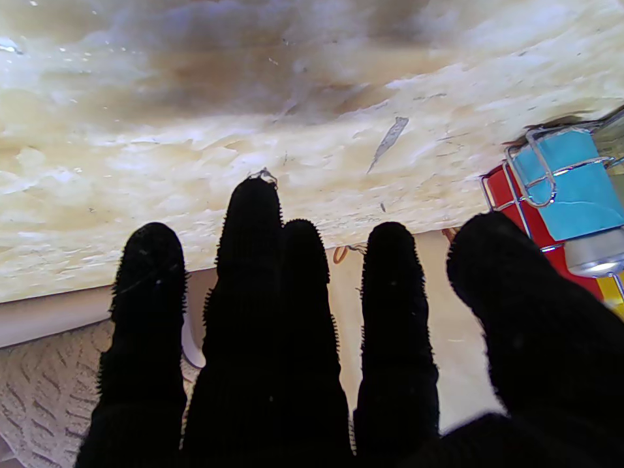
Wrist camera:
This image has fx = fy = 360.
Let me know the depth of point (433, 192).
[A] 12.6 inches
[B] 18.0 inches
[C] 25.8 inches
[A]
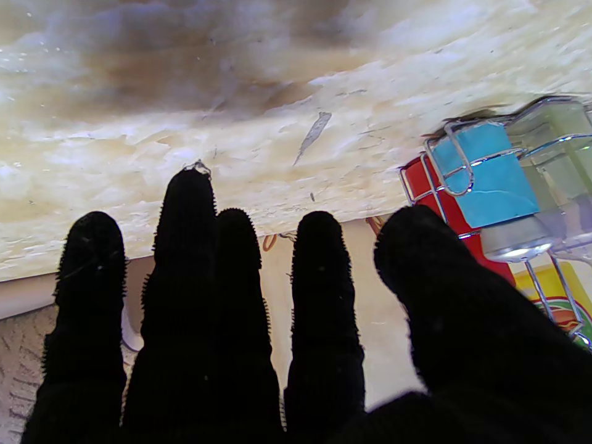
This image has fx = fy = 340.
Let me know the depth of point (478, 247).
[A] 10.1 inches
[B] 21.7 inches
[A]
